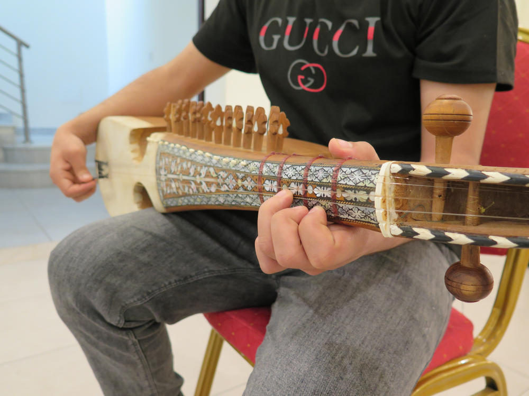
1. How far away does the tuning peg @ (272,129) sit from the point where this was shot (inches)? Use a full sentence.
Relative to the camera, the tuning peg @ (272,129) sits at a depth of 33.3 inches.
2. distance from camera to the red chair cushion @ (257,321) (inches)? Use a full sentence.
Looking through the camera, the red chair cushion @ (257,321) is about 37.5 inches away.
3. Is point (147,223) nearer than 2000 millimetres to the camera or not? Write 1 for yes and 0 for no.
1
